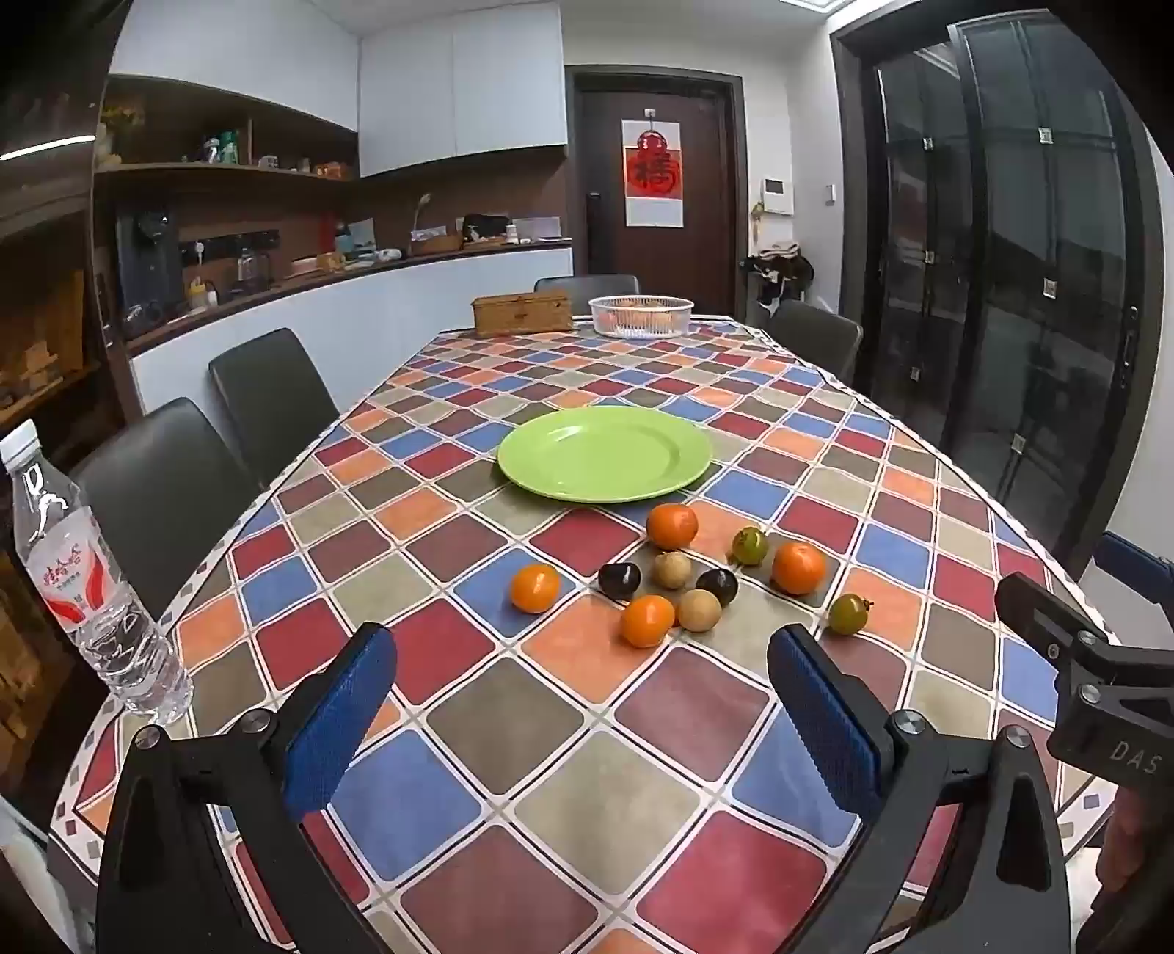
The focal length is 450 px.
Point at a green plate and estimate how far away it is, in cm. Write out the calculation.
Pixel: (585, 455)
Opposite edges: (498, 454), (710, 454)
Size in the image = 710 - 498 = 212 px
Real size ≈ 21.5 cm
Depth = focal length * real size / size in the image = 450 * 21.5 / 212 = 45.6 cm
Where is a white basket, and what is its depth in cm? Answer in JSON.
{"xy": [621, 316], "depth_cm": 97.1}
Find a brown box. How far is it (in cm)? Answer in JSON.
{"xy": [523, 312], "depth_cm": 106.3}
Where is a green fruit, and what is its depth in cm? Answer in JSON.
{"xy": [850, 610], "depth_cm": 24.8}
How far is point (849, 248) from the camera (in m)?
1.548
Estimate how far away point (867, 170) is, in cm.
129.1
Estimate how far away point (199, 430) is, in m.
0.648
